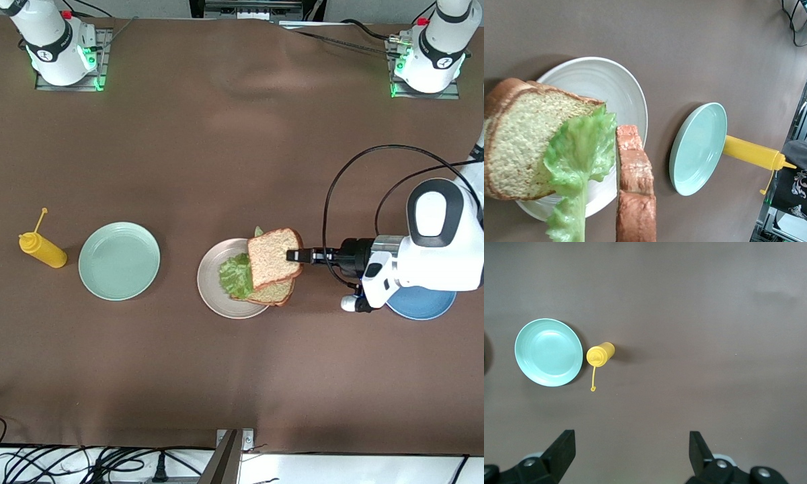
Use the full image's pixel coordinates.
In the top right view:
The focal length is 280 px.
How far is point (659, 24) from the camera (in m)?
0.381
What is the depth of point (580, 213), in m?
0.285
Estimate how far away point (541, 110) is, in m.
0.238
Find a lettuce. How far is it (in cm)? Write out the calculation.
Location: (579, 166)
Edges: (552, 239), (596, 109)
Span in pixels = √((596 - 552)² + (239 - 109)²) = 137 px
True span ≈ 13.6 cm
Depth = focal length · true span / span in pixels = 280 · 13.6 / 137 = 27.8 cm
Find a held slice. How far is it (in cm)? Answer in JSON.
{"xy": [636, 212], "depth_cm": 12.7}
